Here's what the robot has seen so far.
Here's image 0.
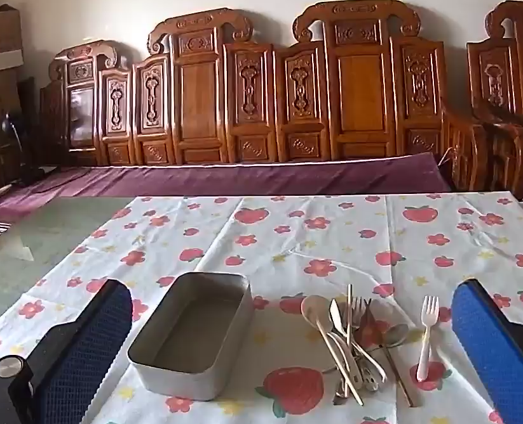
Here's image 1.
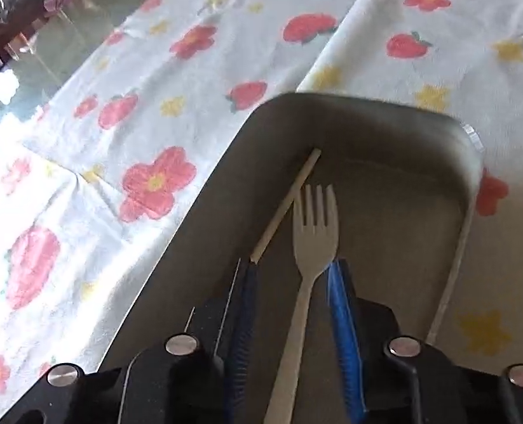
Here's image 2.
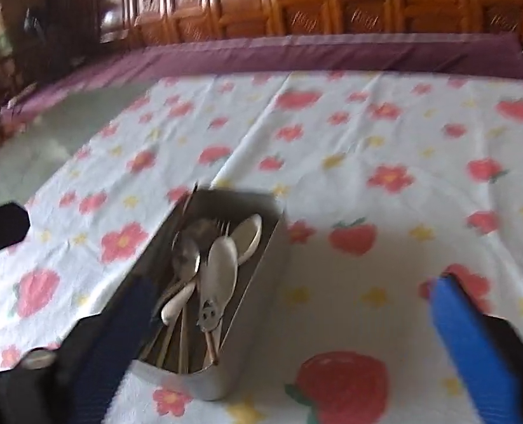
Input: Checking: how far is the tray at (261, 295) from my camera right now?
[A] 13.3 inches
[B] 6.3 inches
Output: A
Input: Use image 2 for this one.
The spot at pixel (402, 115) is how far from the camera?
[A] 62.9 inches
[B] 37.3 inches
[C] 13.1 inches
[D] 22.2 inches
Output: D
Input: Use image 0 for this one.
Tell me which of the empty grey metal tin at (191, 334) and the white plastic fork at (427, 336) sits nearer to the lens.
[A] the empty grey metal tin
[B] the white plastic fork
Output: B
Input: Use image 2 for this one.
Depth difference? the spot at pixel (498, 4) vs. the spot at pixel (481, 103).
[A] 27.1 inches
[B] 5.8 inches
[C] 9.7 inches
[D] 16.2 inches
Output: D
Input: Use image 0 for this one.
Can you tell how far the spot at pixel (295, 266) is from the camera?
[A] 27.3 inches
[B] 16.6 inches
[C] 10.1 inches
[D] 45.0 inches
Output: A
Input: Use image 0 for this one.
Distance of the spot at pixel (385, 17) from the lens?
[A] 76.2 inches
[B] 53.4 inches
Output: B
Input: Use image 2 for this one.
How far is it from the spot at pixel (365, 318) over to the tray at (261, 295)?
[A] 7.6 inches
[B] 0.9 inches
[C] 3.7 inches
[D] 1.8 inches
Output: C
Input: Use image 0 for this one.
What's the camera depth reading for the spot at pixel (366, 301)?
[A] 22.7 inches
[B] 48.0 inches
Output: A
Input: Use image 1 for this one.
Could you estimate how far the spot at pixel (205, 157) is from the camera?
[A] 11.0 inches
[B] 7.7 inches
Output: A
